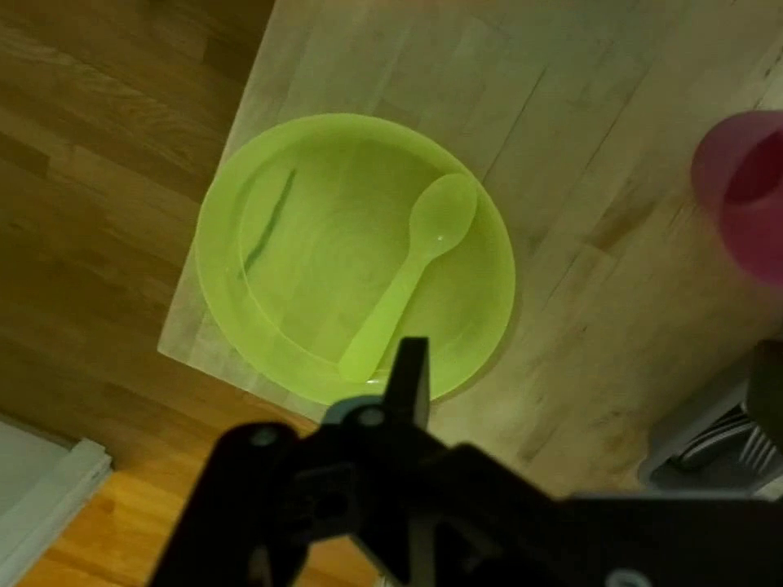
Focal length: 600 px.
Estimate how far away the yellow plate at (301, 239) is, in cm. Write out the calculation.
True size ≈ 18.2 cm
Edge pixels: (197, 267), (510, 247)
Size in pixels = √((510 − 197)² + (267 − 247)²) = 314 px
Distance = focal length × true size / size in pixels = 600 × 18.2 / 314 = 34.8 cm
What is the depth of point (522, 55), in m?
0.312
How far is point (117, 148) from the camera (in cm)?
129.3
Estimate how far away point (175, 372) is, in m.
1.545
